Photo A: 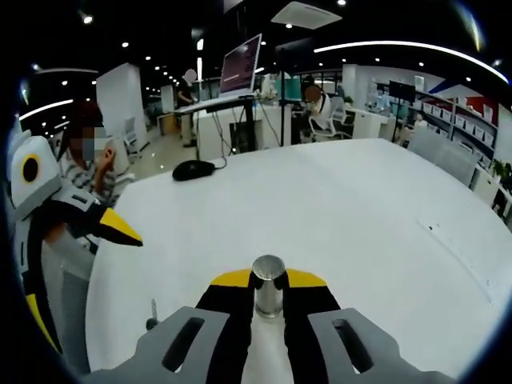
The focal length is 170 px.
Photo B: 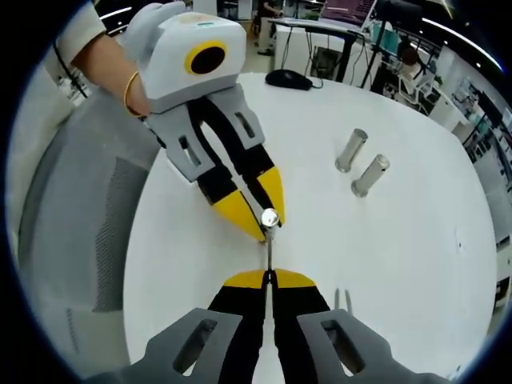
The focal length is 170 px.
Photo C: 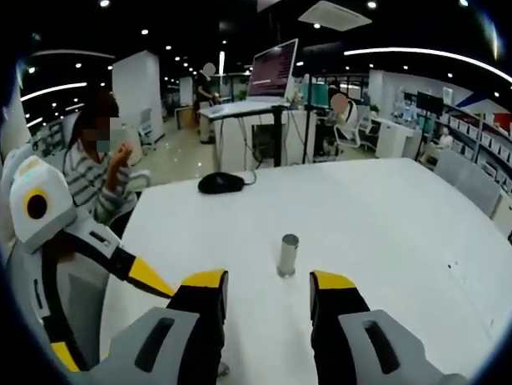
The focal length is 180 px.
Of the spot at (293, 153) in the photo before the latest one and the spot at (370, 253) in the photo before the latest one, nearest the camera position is the spot at (370, 253) in the photo before the latest one.
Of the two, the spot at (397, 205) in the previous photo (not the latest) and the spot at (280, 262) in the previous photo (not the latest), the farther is the spot at (397, 205) in the previous photo (not the latest).
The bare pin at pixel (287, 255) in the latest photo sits 19.1 centimetres from the camera.
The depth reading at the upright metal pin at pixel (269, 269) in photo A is 10.0 centimetres.
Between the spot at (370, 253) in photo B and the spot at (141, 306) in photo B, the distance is 27.8 centimetres.
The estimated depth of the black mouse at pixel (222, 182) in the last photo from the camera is 39.3 centimetres.
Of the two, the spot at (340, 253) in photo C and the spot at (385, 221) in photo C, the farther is the spot at (385, 221) in photo C.
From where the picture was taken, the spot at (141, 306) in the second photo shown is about 12.5 centimetres away.
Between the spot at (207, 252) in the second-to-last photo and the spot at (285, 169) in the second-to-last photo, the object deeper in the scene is the spot at (285, 169) in the second-to-last photo.
